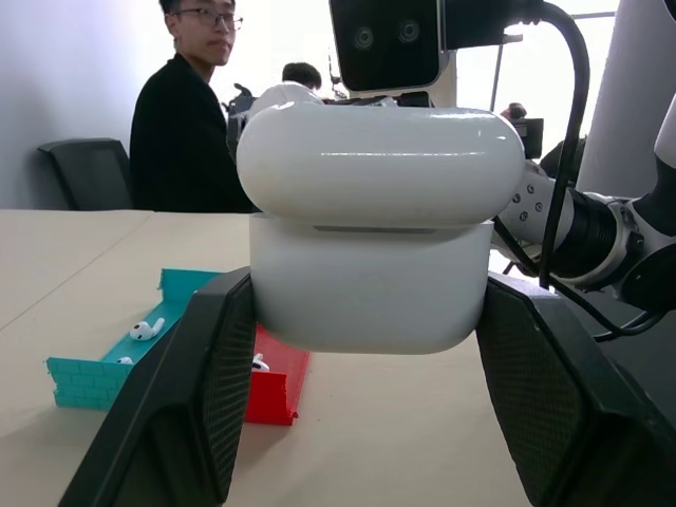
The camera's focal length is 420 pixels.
<question>The white case at pixel <369, 280> — depth? Give it in inches.</question>
<answer>Depth: 3.3 inches.</answer>
<question>How much further away from here is point <617, 277> than point <405, 275>? Give it in inches.</question>
<answer>It's 7.1 inches farther away.</answer>
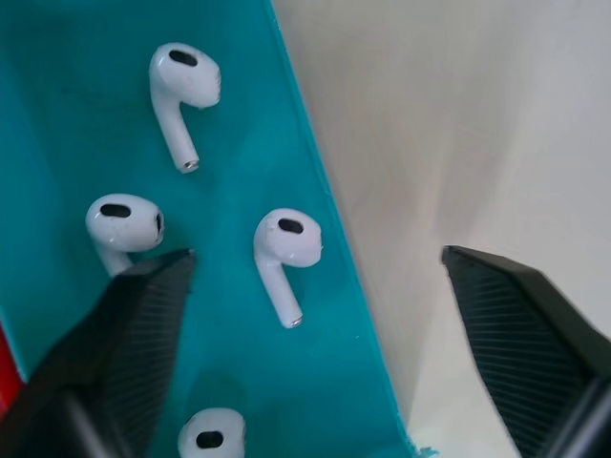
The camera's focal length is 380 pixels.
<question>The earbuds at pixel <284, 249> — depth? Give it in inches.</question>
<answer>Depth: 4.2 inches.</answer>
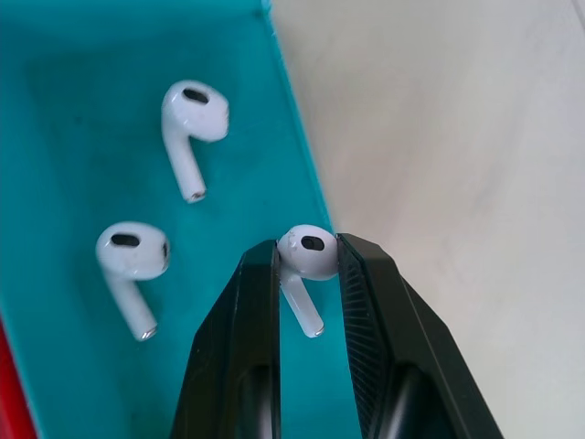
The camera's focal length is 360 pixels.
<question>Point <157, 331> — depth? Give it in inches.</question>
<answer>Depth: 5.0 inches.</answer>
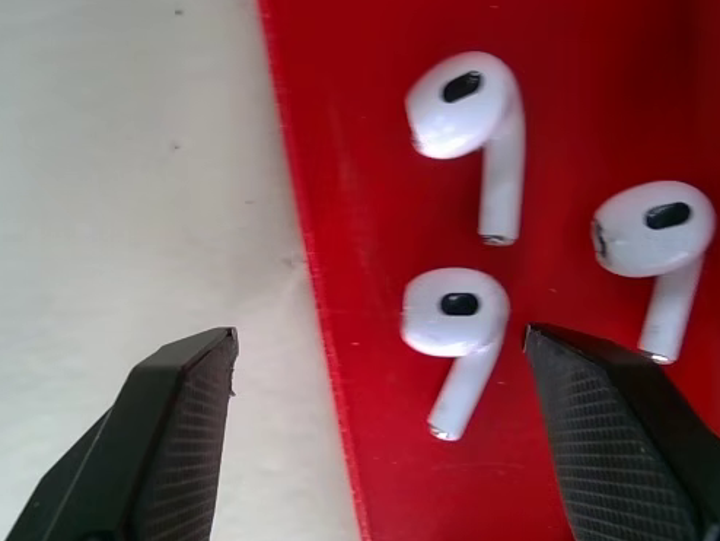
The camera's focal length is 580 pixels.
<question>The earbud at pixel <456, 330> — depth? Give it in inches.</question>
<answer>Depth: 3.8 inches.</answer>
